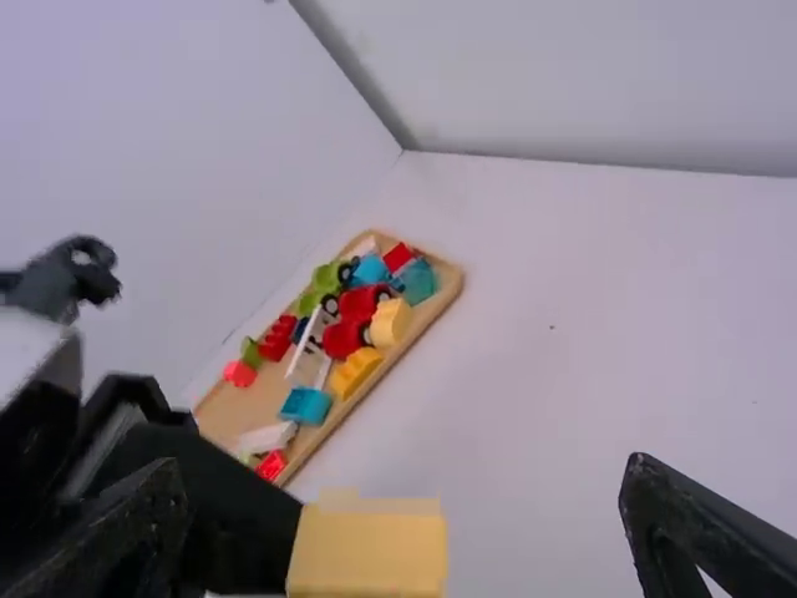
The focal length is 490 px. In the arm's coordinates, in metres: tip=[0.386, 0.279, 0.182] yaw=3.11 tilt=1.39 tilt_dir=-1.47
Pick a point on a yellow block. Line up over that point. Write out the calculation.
Yellow block: at (367, 548)
Going straight down, the gripper lands at: (451, 520)
Gap right in the picture: about -0.017 m
Gap up in the picture: about -0.004 m
Picture right, in the arm's axes = (cos(yaw), sin(yaw)) = (cos(3.11), sin(3.11)) = (-1.000, 0.032)
Picture up, in the arm's axes = (-sin(yaw), cos(yaw)) = (-0.032, -1.000)
Move = gap right * picture right + gap up * picture up = -0.017 * (-1.000, 0.032) + (-0.004) * (-0.032, -1.000) = (0.017, 0.003) m
Goal = tip + move = (0.386, 0.279) + (0.017, 0.003) = (0.403, 0.282) m
Length of the move = sqrt(0.017^2 + 0.003^2) = 0.017 m
Lined up before moving (within 0.02 m)? 0.017 < 0.02, so yes
